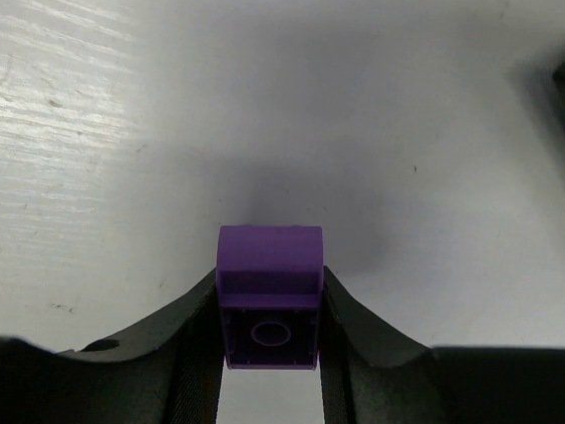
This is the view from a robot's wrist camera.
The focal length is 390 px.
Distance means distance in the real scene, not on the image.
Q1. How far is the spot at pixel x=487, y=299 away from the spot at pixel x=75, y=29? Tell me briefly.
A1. That's roughly 0.198 m.

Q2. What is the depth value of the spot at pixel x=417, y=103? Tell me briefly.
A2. Looks like 0.134 m.

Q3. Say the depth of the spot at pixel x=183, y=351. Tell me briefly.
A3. Approximately 0.078 m.

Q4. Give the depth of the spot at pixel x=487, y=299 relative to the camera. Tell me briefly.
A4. Looks like 0.188 m.

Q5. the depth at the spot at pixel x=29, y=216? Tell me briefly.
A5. Its depth is about 0.127 m.

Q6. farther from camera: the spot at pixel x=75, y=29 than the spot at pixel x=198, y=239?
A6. nope

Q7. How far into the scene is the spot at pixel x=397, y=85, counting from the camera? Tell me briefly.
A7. The camera is 0.130 m from the spot at pixel x=397, y=85.

